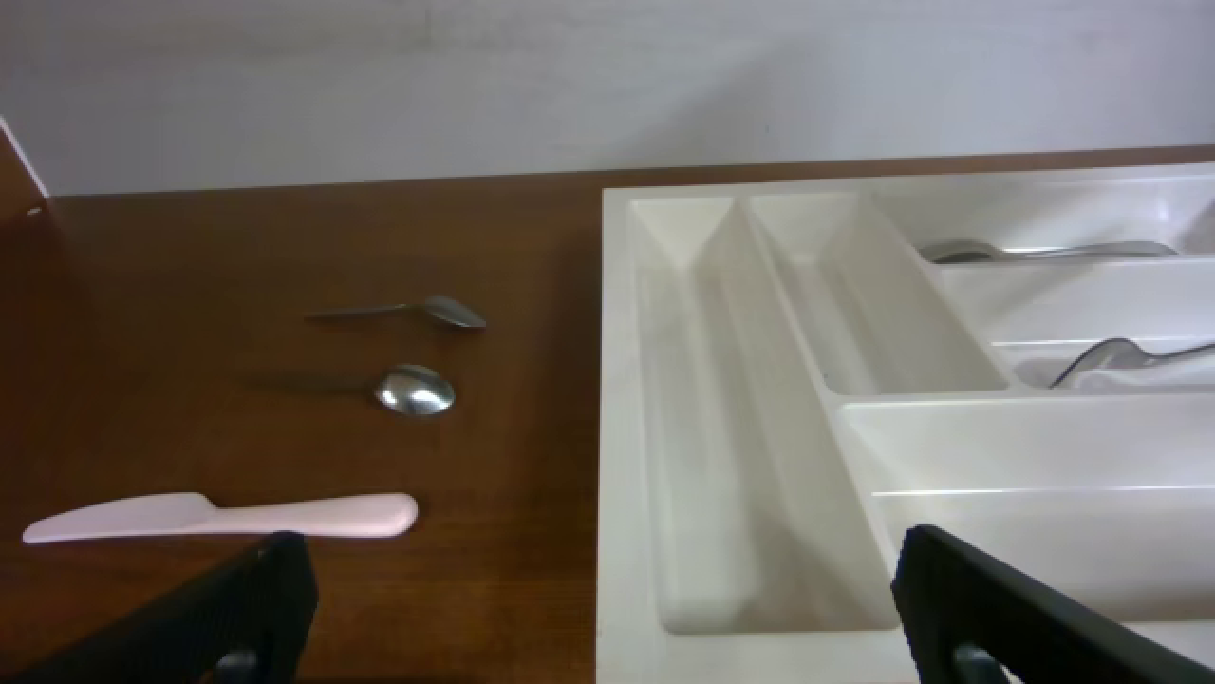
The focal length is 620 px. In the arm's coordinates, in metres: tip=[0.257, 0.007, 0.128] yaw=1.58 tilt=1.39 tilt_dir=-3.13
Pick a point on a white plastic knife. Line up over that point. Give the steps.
White plastic knife: pixel (162, 513)
Where the gripper would land: below the image
Gap right in the image ≈ -0.210 m
Gap up in the image ≈ 0.121 m
Image right, in the arm's axes = (cos(yaw), sin(yaw)) = (cos(1.58), sin(1.58)) = (-0.009, 1.000)
Image up, in the arm's axes = (-sin(yaw), cos(yaw)) = (-1.000, -0.009)
Move = gap right * image right + gap up * image up = -0.210 * (-0.009, 1.000) + 0.121 * (-1.000, -0.009) = (-0.119, -0.211) m
Goal = tip + move = (0.257, 0.007) + (-0.119, -0.211) = (0.138, -0.204) m
Length of the move = sqrt((-0.119)^2 + (-0.211)^2) = 0.242 m
Lined up before the move (within 0.02 m)? 0.242 >= 0.02, so no
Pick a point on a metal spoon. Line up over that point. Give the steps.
Metal spoon: pixel (414, 392)
Where the gripper would land: below the image
Gap right in the image ≈ -0.108 m
Gap up in the image ≈ 0.191 m
Image right, in the arm's axes = (cos(yaw), sin(yaw)) = (cos(1.58), sin(1.58)) = (-0.009, 1.000)
Image up, in the arm's axes = (-sin(yaw), cos(yaw)) = (-1.000, -0.009)
Move = gap right * image right + gap up * image up = -0.108 * (-0.009, 1.000) + 0.191 * (-1.000, -0.009) = (-0.190, -0.110) m
Goal = tip + move = (0.257, 0.007) + (-0.190, -0.110) = (0.067, -0.103) m
Length of the move = sqrt((-0.190)^2 + (-0.110)^2) = 0.220 m
Lined up before the move (within 0.02 m)? 0.220 >= 0.02, so no
